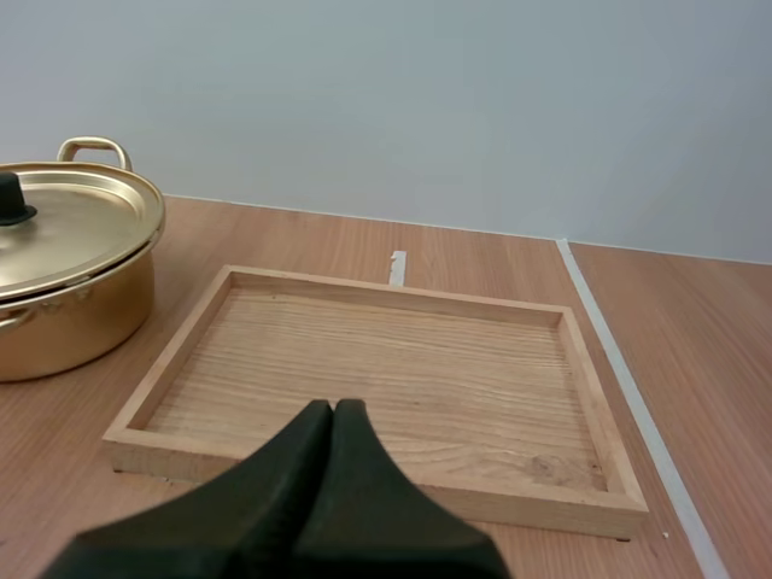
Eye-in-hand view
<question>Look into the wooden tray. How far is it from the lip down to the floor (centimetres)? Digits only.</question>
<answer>1.6</answer>
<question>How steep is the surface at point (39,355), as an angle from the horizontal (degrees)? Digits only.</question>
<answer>79</answer>
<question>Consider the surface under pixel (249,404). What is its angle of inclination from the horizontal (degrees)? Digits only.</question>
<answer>0</answer>
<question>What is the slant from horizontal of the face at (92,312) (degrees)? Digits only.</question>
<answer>78</answer>
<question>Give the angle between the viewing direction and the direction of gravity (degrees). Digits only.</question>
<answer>55</answer>
